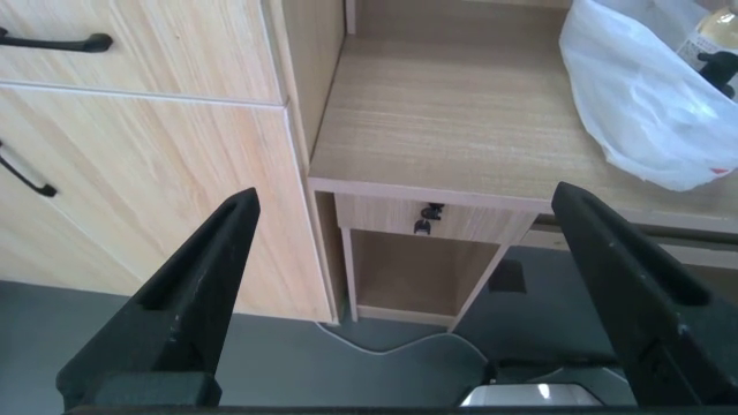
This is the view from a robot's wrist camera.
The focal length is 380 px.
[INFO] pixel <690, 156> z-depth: 43.5 centimetres.
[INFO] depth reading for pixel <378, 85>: 59.1 centimetres.
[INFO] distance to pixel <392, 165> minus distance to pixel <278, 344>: -57.8 centimetres.
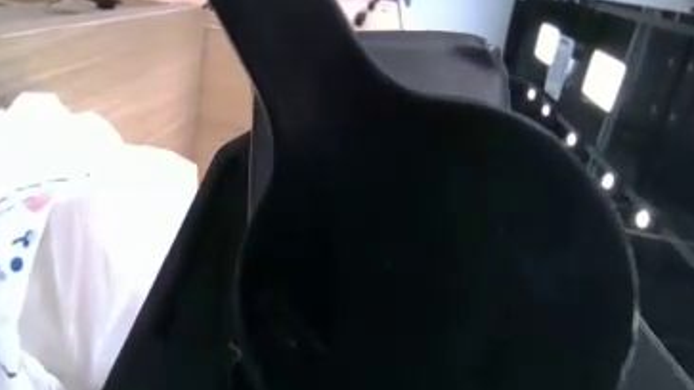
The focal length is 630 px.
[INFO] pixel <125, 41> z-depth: 50.8 centimetres.
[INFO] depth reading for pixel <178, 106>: 69.1 centimetres.
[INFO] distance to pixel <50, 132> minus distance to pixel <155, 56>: -27.4 centimetres.
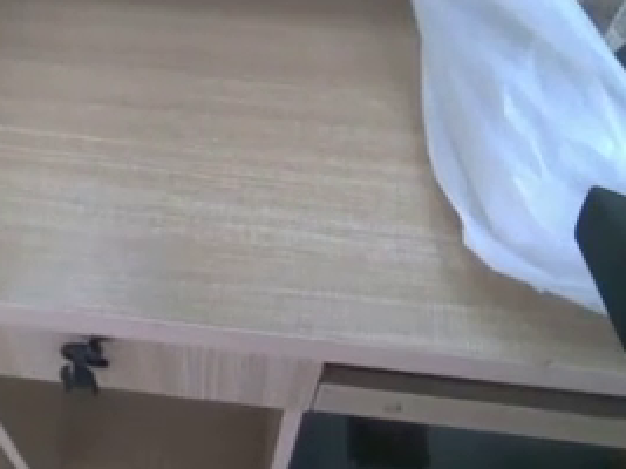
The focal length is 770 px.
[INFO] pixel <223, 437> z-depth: 100.1 centimetres.
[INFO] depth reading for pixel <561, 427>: 57.2 centimetres.
